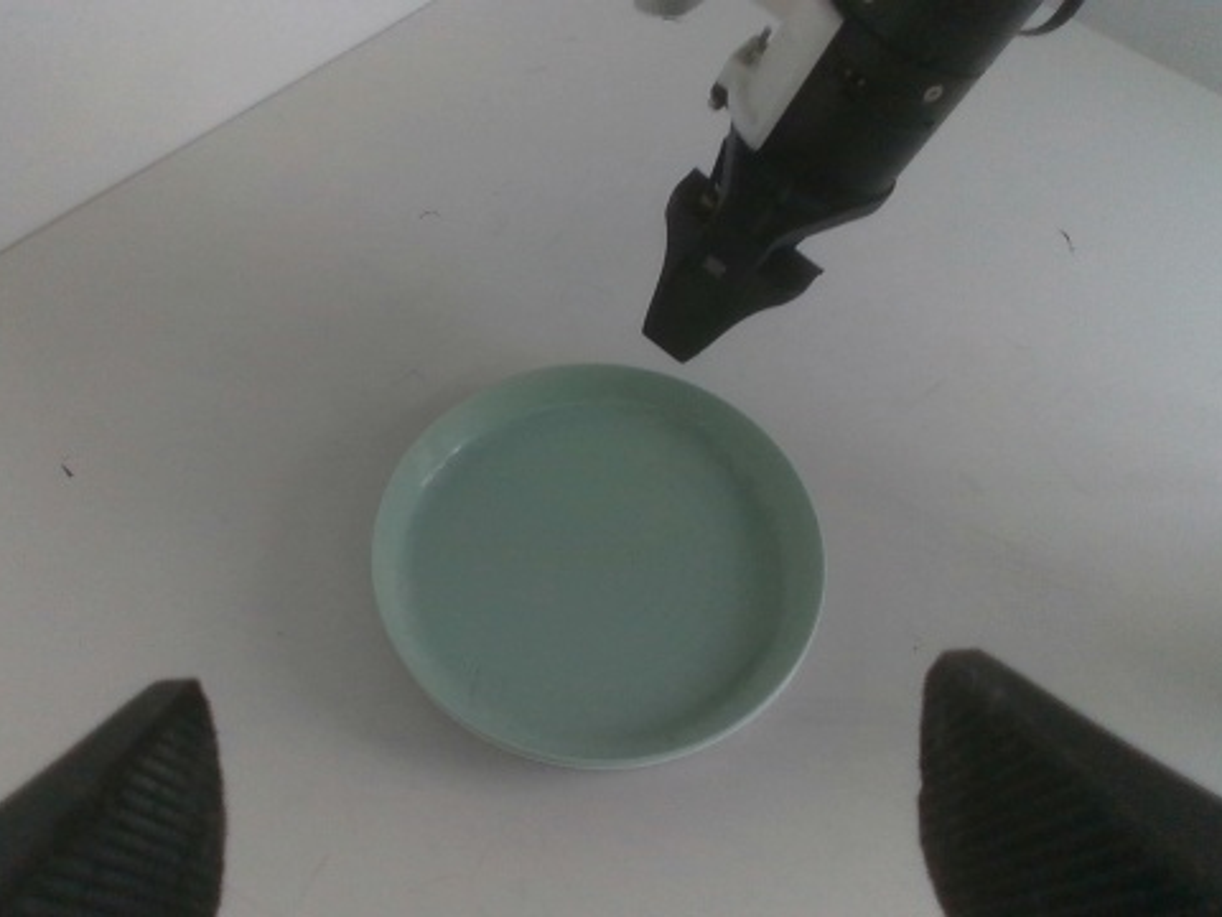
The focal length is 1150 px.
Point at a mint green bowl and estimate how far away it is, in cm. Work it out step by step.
Pixel: (602, 561)
Opposite edges: (372, 568), (821, 568)
Size in pixels = 821 − 372 = 449 px
True size ≈ 19.2 cm
Distance from the camera = focal length × true size / size in pixels = 1150 × 19.2 / 449 = 49.2 cm
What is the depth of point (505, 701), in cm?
47.2
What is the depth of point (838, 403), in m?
0.565
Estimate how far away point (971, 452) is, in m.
0.545
